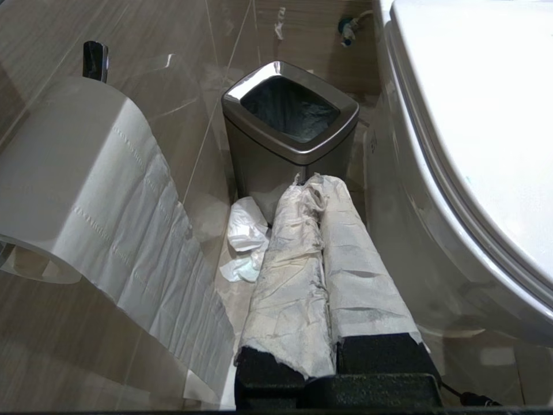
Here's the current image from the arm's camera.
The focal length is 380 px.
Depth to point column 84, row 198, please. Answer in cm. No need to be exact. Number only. 19
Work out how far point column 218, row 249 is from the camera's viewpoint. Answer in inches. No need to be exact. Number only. 32
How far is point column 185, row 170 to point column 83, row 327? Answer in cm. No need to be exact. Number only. 28
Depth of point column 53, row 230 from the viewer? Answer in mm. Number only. 169
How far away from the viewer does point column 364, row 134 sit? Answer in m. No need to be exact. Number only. 1.07
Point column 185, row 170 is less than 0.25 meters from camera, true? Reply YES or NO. NO.
